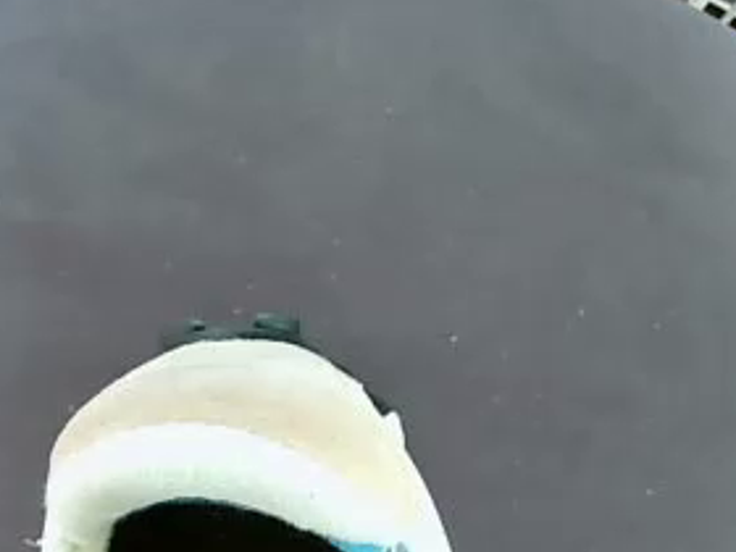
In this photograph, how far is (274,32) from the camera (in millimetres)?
233

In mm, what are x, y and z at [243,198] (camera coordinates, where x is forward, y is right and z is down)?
(200, -44, -29)

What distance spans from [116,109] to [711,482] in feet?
0.941

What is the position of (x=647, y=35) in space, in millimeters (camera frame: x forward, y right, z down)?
(276, 166, -150)

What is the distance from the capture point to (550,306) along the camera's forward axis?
202mm

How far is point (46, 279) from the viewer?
0.592 feet

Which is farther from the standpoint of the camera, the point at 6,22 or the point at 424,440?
the point at 6,22

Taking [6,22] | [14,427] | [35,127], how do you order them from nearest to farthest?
[14,427] < [35,127] < [6,22]

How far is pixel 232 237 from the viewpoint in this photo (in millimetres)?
194

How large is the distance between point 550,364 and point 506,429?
0.030 meters

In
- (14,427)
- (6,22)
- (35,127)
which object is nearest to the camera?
(14,427)

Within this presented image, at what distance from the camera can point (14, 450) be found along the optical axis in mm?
157

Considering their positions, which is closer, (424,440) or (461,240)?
(424,440)

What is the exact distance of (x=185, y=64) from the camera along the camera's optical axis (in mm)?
221

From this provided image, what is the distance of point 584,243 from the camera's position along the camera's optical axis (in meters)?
0.214

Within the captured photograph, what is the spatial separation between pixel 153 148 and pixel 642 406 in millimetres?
212

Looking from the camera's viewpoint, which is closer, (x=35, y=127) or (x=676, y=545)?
(x=676, y=545)

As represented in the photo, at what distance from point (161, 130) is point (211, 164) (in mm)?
28

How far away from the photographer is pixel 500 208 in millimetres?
213

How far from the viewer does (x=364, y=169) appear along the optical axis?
0.692ft

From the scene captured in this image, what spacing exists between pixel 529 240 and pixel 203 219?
12.1 centimetres

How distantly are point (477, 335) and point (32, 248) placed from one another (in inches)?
6.56

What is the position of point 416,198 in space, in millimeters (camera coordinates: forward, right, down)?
(209, 19, -30)
